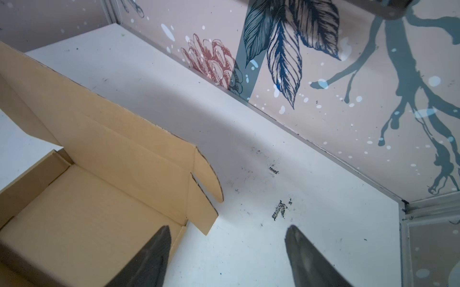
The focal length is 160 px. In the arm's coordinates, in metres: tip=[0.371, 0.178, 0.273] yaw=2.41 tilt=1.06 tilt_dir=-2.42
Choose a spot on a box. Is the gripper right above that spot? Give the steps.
Box: pixel (98, 209)
Going straight down, the gripper lands at: (199, 248)
Offset right in the picture ≈ -0.200 m
Offset up in the picture ≈ 0.055 m
Picture right, in the arm's axes = (cos(yaw), sin(yaw)) = (cos(2.41), sin(2.41)) = (-0.744, 0.668)
Picture up, in the arm's axes = (-sin(yaw), cos(yaw)) = (-0.668, -0.744)
Move = offset right × picture right + offset up × picture up = -0.200 × (-0.744, 0.668) + 0.055 × (-0.668, -0.744) = (0.112, -0.175) m
Goal = tip + move = (0.371, 0.178) + (0.112, -0.175) = (0.483, 0.003) m
Distance to move = √(0.112² + (-0.175)²) = 0.208 m
Lined up (within 0.02 m)? 0.208 ≥ 0.02, so no
